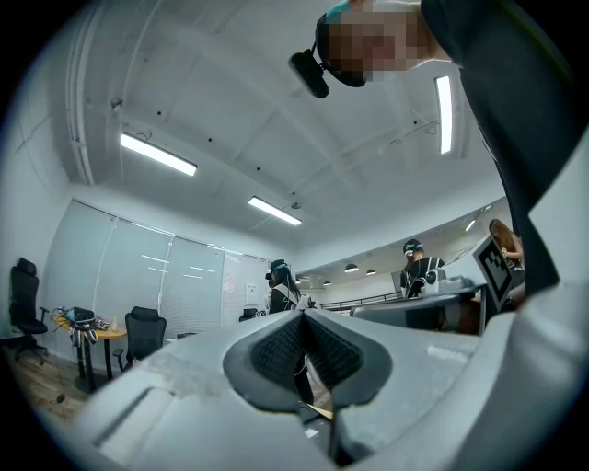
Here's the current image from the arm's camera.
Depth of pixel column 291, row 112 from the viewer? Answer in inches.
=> Roughly 63.7 in from the viewpoint.
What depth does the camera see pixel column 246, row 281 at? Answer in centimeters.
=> Pixel column 246, row 281 sits about 271.2 cm away.
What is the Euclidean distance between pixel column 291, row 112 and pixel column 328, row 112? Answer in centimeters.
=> That's roughly 57.6 cm.
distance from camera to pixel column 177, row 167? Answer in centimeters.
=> Roughly 132.9 cm from the viewpoint.
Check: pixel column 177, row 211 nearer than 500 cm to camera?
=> yes
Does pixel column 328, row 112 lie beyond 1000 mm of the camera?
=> yes
